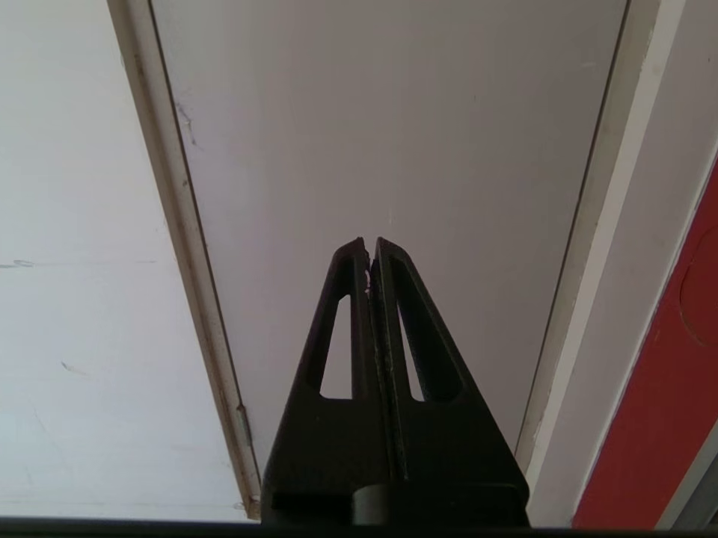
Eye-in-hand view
Operator: Which one is more distant from the lens: the point at <121, 321> or the white door at <385, 149>?
Robot: point at <121, 321>
Operator: Give me the depth of the point at <75, 140>. In metres, please. Leave out the unit.
Robot: 0.570
Operator: For my depth test, please say which of the point at <277, 237> and the point at <112, 142> is the farther object.
Robot: point at <277, 237>
Operator: Give the depth of the point at <129, 310> relative to the camera. In metres, please. Leave out the unit.
Robot: 0.711
Operator: Of the point at <680, 162> and the point at <621, 406>, which lies nearer to the camera?
Robot: point at <680, 162>
Operator: How far is the white door at <385, 149> to the point at <121, 321> in metres? Leave out the unit.
Robot: 0.473
Operator: Please compute the straight-line distance between the point at <112, 142> and the point at <129, 310>. In metres, please. Leave out the unit.
Robot: 0.262
